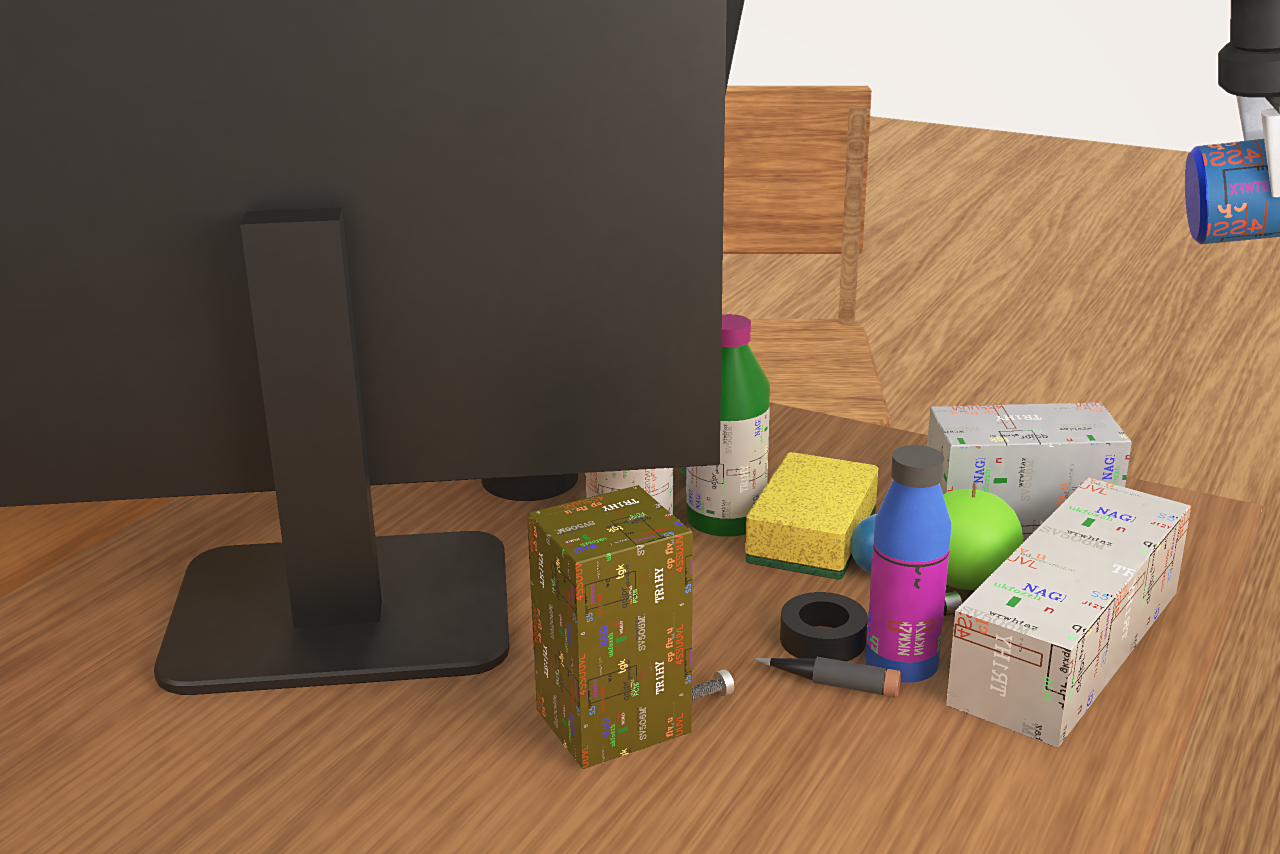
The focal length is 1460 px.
Quick one: depth of the bottle at (909, 567)? (Unit: centimeters)
Around 86.4 cm.
need distance the surface at (270, 200) to the bottle at (909, 567)
(Unit: centimeters)
Around 43.1 cm.
Quick one: depth of the box at (1066, 610)? (Unit: centimeters)
Around 84.5 cm.
Camera distance of the surface at (210, 721)? (Unit: centimeters)
Around 87.1 cm.
